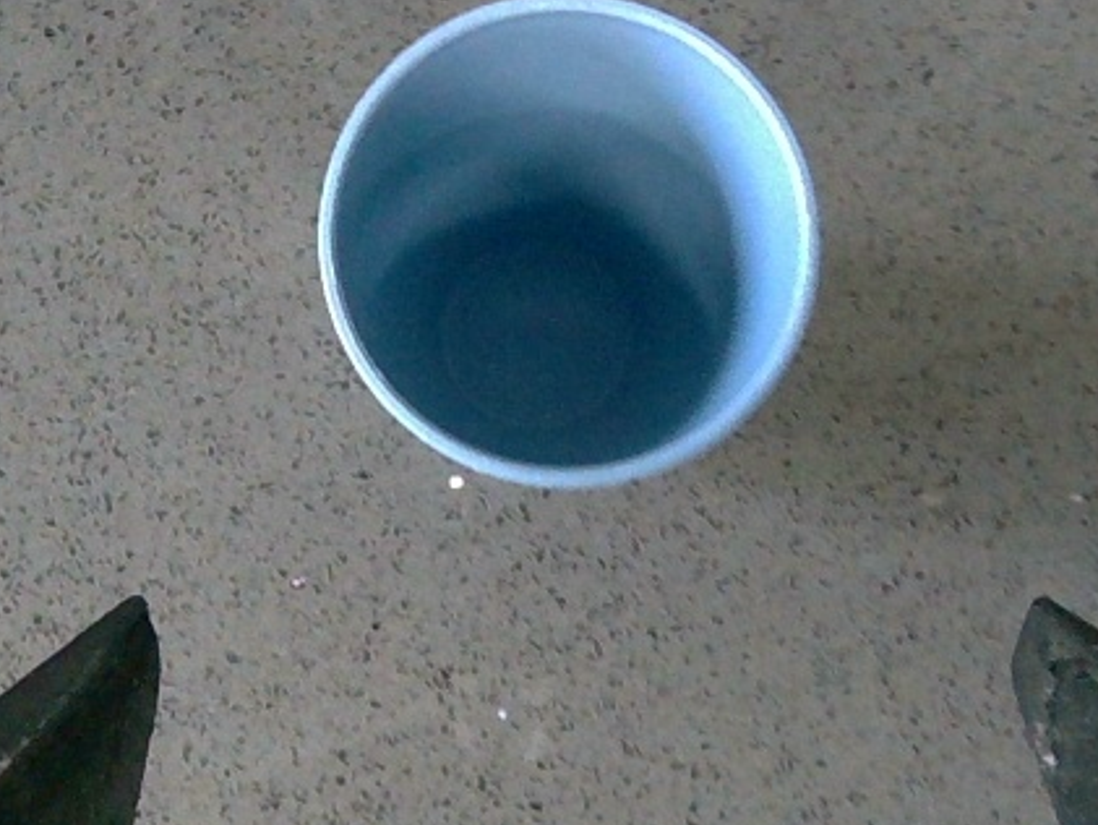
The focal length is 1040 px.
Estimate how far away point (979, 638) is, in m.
0.26
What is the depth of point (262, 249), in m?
0.27
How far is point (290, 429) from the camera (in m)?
0.27
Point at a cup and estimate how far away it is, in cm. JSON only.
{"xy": [499, 322], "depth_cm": 26.6}
